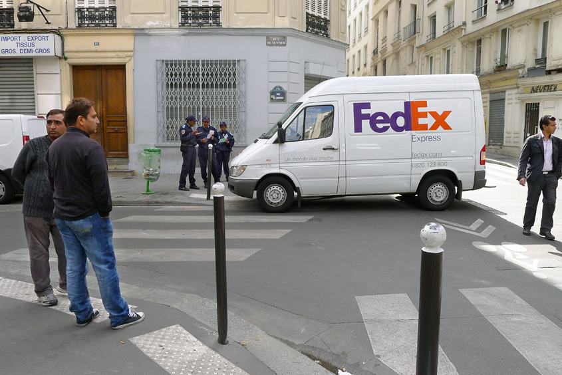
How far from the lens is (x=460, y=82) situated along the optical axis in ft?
29.6

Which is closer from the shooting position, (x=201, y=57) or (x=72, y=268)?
(x=72, y=268)

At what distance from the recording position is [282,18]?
15359mm

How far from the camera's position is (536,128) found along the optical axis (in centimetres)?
2086

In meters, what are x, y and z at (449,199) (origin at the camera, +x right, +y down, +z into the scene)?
(3.20, 0.22, 9.17)

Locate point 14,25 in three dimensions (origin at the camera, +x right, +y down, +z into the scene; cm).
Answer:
(-856, -521, 1559)

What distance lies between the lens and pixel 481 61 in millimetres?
25797

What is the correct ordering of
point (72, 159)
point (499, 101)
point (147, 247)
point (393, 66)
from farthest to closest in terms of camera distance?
point (393, 66)
point (499, 101)
point (147, 247)
point (72, 159)

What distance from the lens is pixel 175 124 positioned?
15758mm

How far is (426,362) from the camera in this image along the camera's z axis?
7.54 ft

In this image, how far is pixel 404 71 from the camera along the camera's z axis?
35.1 metres

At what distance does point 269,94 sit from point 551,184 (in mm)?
9945

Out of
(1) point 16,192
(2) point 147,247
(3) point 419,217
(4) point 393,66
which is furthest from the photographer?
(4) point 393,66

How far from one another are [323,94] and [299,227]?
2710 mm

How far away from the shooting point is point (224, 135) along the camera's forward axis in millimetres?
13531

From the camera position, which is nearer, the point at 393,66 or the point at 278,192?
the point at 278,192

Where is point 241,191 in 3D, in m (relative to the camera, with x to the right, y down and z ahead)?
(-0.75, 0.08, 9.16)

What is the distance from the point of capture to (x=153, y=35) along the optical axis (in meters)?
15.4

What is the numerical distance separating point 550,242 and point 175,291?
524 centimetres

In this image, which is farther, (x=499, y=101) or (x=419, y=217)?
(x=499, y=101)

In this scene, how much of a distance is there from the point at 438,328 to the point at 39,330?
294 centimetres

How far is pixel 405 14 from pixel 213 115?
2364 centimetres

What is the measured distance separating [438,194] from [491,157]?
14172 millimetres
